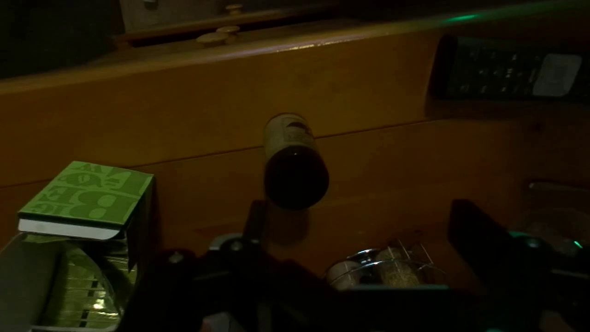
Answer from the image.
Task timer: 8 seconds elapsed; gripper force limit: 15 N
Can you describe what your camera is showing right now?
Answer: A dimly lit wooden surface holds a small cylindrical container with a dark end, a green box-like item, a dark device with buttons, and some items in a wire rack, with dark gripper parts along the bottom edge.
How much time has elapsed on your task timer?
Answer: 8 seconds
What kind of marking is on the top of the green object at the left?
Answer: Lighter green printed shapes
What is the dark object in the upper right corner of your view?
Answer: It looks like a remote control or handset with buttons.
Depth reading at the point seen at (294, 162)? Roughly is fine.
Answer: 232 millimeters.
